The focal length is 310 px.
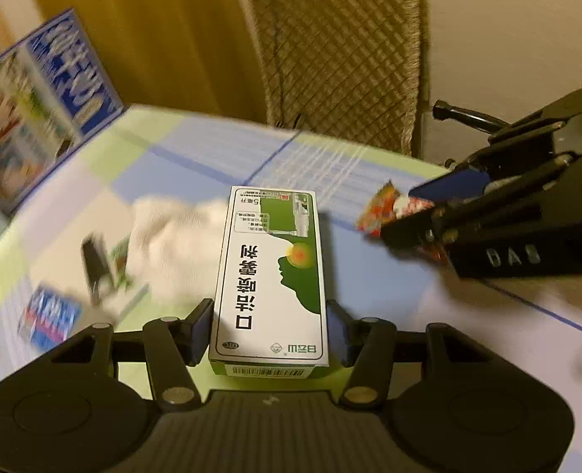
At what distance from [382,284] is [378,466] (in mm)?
153

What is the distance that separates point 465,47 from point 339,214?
57.9 cm

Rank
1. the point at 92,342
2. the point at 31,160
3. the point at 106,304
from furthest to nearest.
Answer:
the point at 31,160
the point at 106,304
the point at 92,342

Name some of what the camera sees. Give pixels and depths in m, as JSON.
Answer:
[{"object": "green-and-white medicine box", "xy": [272, 273], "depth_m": 0.151}, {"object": "worktop", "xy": [178, 160], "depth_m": 0.325}]

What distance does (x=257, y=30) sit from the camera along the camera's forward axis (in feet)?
2.172

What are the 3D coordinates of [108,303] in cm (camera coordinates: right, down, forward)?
(-14.7, 5.6, 22.0)

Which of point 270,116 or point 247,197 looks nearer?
point 247,197

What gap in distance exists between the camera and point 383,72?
0.576m

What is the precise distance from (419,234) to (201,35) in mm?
758

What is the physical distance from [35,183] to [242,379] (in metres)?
0.487

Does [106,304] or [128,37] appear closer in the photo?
[106,304]

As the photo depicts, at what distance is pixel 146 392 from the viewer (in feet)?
0.553

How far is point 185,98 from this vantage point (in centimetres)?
68.1

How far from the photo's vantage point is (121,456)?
38 mm

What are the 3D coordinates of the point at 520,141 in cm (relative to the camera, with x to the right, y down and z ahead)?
(11.8, -4.7, 12.2)

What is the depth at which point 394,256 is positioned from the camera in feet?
0.650

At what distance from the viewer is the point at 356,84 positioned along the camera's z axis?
2.096 feet

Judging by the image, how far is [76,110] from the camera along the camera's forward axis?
1.307 feet
